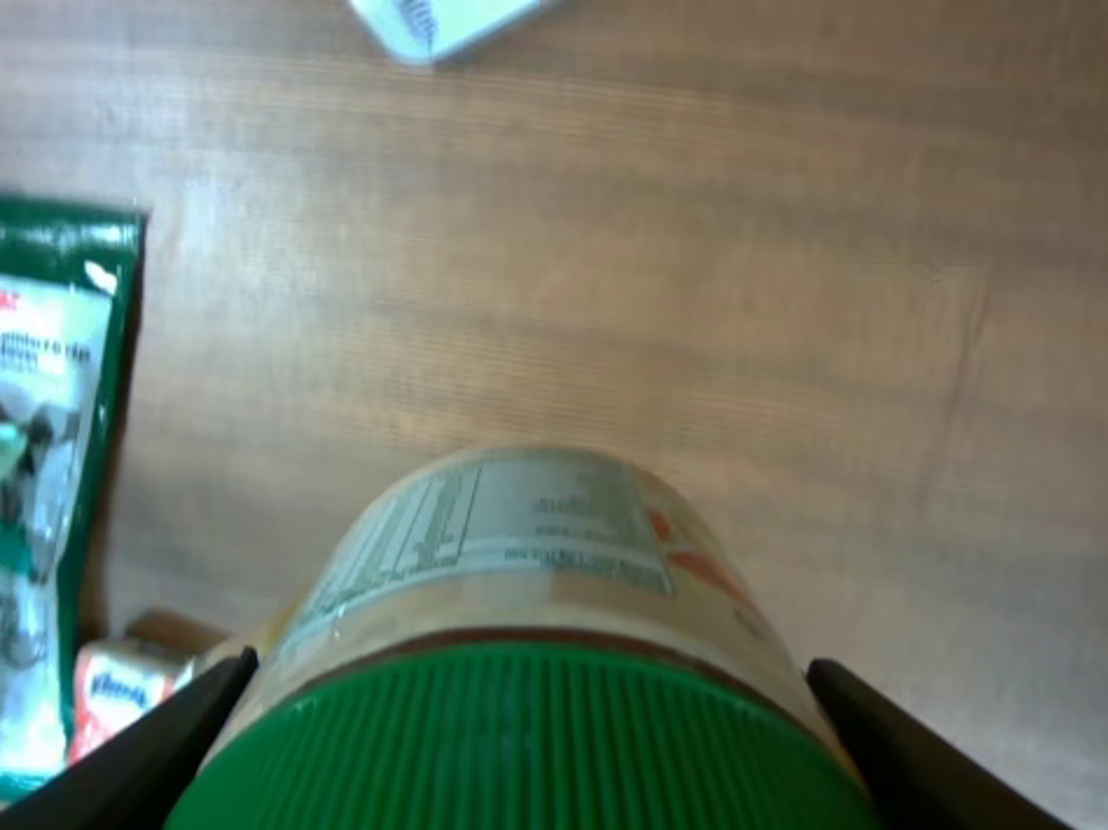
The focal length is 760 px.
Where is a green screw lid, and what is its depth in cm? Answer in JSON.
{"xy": [480, 739], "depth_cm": 5.7}
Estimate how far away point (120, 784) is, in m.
0.063
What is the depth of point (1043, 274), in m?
0.276
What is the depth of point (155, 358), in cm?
33.9
